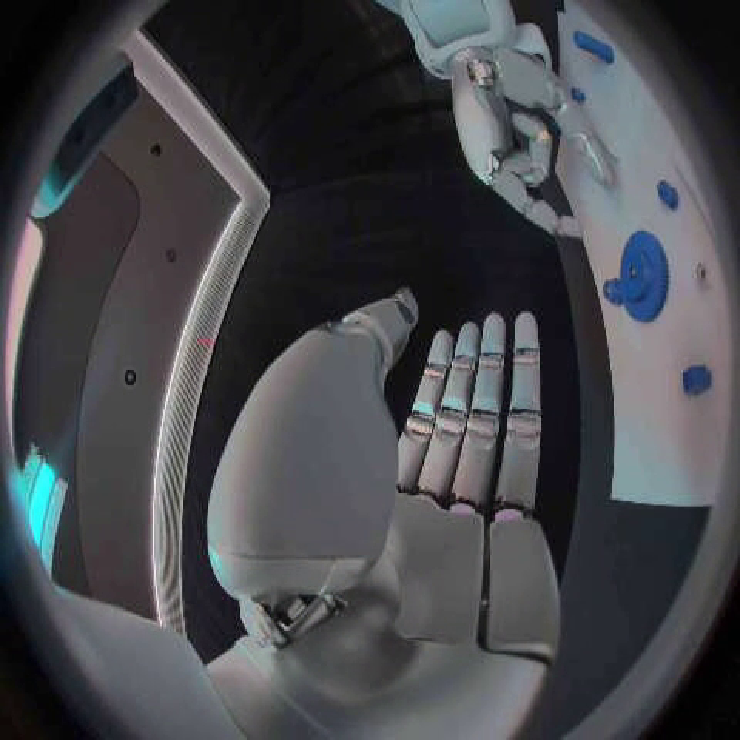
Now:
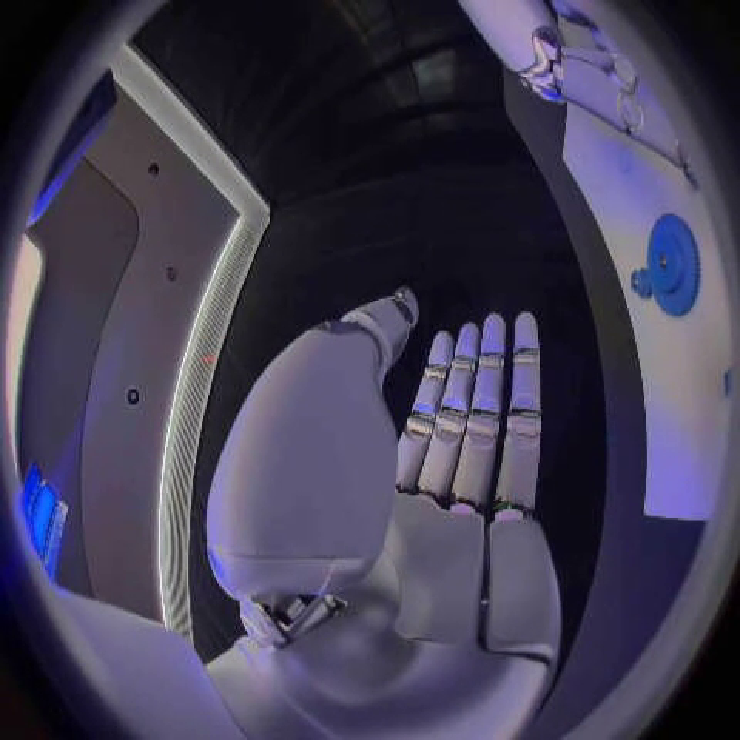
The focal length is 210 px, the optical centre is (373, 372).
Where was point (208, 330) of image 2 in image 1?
[206, 313]
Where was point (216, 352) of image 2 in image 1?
[213, 335]
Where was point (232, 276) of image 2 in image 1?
[230, 260]
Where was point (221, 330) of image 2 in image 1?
[218, 313]
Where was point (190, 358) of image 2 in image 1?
[187, 340]
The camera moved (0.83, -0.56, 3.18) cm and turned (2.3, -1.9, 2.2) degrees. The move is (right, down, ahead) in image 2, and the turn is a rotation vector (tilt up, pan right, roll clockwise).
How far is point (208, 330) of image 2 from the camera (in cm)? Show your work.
Same point in image 1: (206, 313)
Lens distortion: too large to triangulate
Depth by eye ≈ 108.4 cm
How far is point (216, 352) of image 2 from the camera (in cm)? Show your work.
Same point in image 1: (213, 335)
Lens distortion: too large to triangulate
Depth by eye ≈ 111.7 cm
